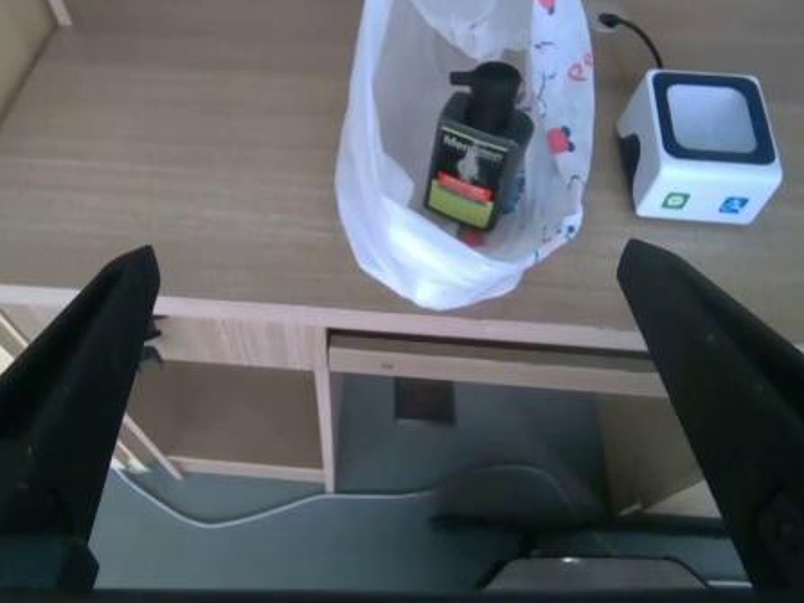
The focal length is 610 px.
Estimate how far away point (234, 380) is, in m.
1.04
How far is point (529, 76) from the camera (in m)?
0.50
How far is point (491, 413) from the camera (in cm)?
113.7
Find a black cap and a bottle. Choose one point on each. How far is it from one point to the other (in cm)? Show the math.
Black cap: at (493, 81), depth ≈ 38.3 cm
Bottle: at (484, 128), depth ≈ 40.3 cm
Difference in the image plane ≈ 2.4 cm
Depth difference = 40.3 − 38.3 = 2.0 cm
Total distance = √(difference in the image plane² + depth difference²) = √(2.4² + 2.0²) = 3.1 cm
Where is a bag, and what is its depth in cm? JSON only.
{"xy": [461, 9], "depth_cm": 56.2}
